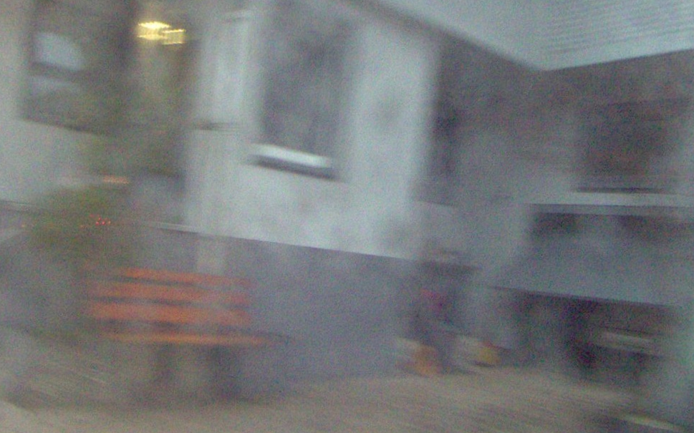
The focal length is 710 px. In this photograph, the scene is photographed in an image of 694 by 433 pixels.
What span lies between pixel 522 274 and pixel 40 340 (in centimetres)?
626

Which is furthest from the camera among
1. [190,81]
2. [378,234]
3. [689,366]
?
[378,234]

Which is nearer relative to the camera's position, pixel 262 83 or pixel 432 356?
pixel 262 83

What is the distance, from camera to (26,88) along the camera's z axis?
6.66m

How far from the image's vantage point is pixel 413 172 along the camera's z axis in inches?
313

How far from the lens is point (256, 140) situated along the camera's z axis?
6618 mm

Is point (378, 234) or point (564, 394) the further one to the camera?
point (564, 394)

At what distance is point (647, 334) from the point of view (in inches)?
380

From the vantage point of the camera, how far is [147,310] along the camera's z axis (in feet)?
18.7

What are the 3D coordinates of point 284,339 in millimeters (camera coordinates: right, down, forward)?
(-592, 1125, 6626)

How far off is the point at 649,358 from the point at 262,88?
642 centimetres

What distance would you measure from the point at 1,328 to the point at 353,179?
12.1 ft

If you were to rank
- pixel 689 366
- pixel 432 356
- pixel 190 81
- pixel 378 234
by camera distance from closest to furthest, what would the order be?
pixel 689 366 → pixel 190 81 → pixel 378 234 → pixel 432 356

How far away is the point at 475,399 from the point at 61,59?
5.36 m

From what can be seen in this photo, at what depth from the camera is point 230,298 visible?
20.5 ft

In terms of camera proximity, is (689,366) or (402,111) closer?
(689,366)

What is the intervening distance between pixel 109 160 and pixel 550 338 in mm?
7874

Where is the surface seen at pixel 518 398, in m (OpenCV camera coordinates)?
(1.84, 1.88, 7.53)

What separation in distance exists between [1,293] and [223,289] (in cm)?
215

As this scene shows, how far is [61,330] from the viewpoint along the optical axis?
205 inches

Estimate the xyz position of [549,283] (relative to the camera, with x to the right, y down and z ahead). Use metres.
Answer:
(2.54, 0.82, 8.94)

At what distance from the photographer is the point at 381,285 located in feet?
25.2

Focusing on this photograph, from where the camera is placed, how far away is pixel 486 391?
25.5ft
